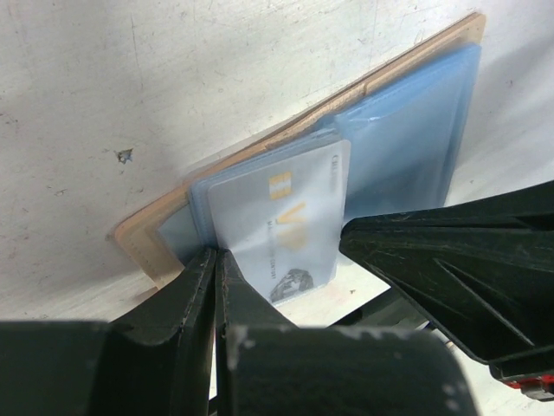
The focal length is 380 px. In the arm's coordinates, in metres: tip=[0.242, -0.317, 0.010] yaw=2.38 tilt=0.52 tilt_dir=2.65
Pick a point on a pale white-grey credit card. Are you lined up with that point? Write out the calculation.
Pale white-grey credit card: at (277, 207)
Spot straight below the gripper: (209, 246)
Gap right in the picture ≈ 0.025 m
Gap up in the picture ≈ 0.017 m
Picture right, in the arm's axes = (cos(yaw), sin(yaw)) = (cos(2.38), sin(2.38)) = (-0.724, 0.690)
Picture up, in the arm's axes = (-sin(yaw), cos(yaw)) = (-0.690, -0.724)
Move = gap right · picture right + gap up · picture up = 0.025 · (-0.724, 0.690) + 0.017 · (-0.690, -0.724) = (-0.030, 0.005) m
Target = tip + move = (0.242, -0.317) + (-0.030, 0.005) = (0.212, -0.312) m
Distance to move = √((-0.030)² + 0.005²) = 0.030 m
Lined up (within 0.02 m)? 0.030 ≥ 0.02, so no
